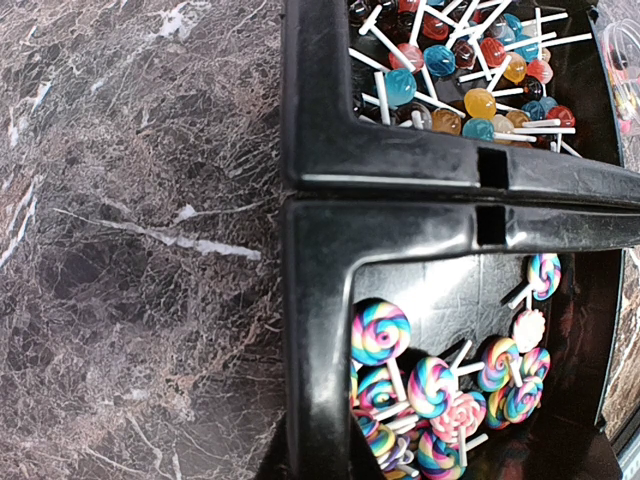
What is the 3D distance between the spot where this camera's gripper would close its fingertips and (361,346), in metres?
0.037

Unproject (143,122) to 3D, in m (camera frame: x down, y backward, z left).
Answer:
(-0.061, -0.155, 0.087)

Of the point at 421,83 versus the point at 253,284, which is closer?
the point at 421,83

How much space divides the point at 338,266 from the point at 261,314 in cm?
12.2

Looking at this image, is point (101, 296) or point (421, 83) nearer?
point (421, 83)

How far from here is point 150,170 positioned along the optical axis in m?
0.156

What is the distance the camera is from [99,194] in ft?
0.499

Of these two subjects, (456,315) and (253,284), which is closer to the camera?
(456,315)

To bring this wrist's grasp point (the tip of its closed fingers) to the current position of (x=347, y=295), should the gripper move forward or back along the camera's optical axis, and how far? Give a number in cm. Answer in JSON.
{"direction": "back", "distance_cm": 4.3}

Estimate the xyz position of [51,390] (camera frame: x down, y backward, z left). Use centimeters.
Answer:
(8.6, -14.5, 15.0)

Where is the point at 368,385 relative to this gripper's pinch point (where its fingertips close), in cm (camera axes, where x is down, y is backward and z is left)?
(0.3, -3.3, -2.0)

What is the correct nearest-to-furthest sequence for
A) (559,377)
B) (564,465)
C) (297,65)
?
(297,65), (564,465), (559,377)

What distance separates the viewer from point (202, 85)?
15.9cm

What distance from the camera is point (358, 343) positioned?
0.399ft

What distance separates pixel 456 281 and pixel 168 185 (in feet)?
0.464

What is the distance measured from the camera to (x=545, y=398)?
5.88 inches

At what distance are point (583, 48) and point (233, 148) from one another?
7.73 inches

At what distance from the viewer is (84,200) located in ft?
0.495

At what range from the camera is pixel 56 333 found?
14.7cm

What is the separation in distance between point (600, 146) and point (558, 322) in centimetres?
9.6

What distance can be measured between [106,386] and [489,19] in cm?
27.2

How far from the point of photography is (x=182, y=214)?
0.518 ft

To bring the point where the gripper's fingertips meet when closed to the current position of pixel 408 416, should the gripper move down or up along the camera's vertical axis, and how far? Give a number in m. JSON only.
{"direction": "down", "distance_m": 0.018}

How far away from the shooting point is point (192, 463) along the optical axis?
156 mm

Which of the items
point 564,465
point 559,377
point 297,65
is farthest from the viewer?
point 559,377

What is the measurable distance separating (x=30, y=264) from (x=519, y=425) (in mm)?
285

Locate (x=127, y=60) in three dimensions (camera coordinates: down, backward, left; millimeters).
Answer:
(-100, -154, 102)
